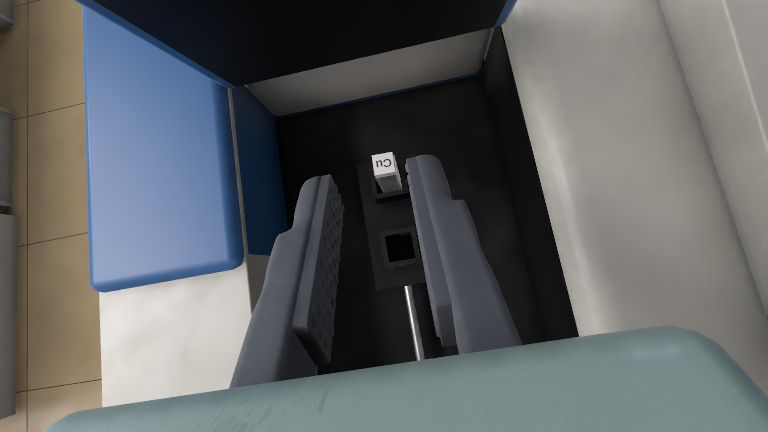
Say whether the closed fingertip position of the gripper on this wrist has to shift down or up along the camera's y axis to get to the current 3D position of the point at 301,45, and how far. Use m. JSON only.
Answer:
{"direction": "up", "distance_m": 0.056}

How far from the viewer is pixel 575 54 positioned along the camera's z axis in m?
0.169

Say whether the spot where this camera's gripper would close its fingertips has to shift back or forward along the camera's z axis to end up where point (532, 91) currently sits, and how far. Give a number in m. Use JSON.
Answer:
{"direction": "forward", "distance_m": 0.041}

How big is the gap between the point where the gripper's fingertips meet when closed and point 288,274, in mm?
66

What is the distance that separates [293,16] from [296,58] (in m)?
0.036

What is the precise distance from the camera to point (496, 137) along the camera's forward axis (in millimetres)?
239

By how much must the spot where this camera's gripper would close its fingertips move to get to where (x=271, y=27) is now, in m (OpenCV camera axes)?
(-0.040, -0.054, 0.002)

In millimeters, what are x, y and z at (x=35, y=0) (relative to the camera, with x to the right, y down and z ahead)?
(-1497, -926, 1462)

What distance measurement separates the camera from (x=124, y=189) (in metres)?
0.192

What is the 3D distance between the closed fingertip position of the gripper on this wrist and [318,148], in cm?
13.4

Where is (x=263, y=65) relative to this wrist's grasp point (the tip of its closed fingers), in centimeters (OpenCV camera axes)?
(-5.5, -5.2, 3.4)

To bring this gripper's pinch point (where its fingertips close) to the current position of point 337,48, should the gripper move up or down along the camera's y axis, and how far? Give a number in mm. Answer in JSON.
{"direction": "up", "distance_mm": 59}

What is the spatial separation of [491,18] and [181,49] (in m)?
0.139

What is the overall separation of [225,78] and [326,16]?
0.229ft

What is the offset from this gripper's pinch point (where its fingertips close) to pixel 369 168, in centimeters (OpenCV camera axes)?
(-0.5, -1.0, 9.2)

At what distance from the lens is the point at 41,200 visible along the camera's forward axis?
131.5 cm

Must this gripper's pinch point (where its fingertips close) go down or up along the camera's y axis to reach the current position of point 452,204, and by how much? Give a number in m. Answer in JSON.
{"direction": "down", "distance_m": 0.018}

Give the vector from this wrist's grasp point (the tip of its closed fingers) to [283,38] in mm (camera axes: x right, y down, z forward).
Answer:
(-38, -54, 12)

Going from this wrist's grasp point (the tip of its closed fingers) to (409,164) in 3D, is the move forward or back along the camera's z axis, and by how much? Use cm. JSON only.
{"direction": "back", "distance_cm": 2.4}

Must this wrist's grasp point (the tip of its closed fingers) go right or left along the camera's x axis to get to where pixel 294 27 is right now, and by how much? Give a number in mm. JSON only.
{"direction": "left", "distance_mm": 32}
